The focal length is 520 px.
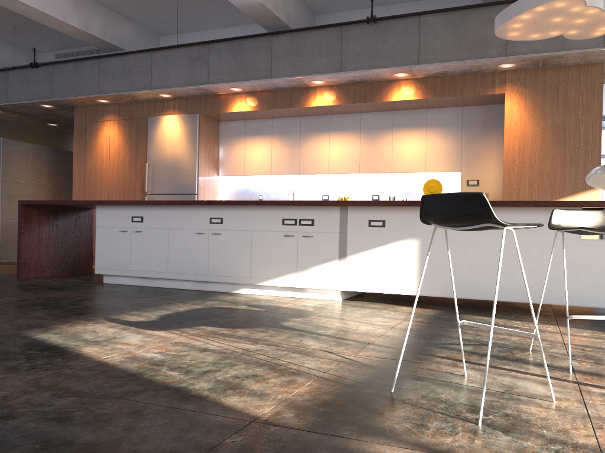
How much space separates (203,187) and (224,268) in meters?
3.08

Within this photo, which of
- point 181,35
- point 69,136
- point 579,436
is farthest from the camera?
point 69,136

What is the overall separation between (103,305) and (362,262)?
2.30m

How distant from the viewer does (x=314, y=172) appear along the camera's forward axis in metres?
7.98

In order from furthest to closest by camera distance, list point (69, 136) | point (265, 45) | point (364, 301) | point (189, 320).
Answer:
point (69, 136), point (265, 45), point (364, 301), point (189, 320)

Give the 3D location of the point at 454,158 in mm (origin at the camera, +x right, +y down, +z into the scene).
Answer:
(1791, -1092, 7221)

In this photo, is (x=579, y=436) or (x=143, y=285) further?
(x=143, y=285)

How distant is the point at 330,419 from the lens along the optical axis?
6.06ft

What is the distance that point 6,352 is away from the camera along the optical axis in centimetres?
270

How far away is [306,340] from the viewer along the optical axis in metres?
3.19

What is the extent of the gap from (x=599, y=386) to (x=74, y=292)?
4712mm

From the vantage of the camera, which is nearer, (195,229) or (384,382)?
(384,382)

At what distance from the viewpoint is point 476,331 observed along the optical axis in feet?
11.9

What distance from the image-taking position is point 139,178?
8499mm

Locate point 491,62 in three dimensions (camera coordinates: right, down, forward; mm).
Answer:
(1965, -2072, 6181)

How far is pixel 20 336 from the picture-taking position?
3.09 metres

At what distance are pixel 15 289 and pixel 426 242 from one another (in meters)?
4.15

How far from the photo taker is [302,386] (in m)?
2.24

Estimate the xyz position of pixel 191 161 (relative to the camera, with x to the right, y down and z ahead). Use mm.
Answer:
(-2065, -1176, 8080)

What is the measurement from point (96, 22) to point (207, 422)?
25.0 ft

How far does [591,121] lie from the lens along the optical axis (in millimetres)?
6110

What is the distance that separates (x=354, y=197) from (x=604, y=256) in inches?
168

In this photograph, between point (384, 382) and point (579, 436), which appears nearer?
point (579, 436)
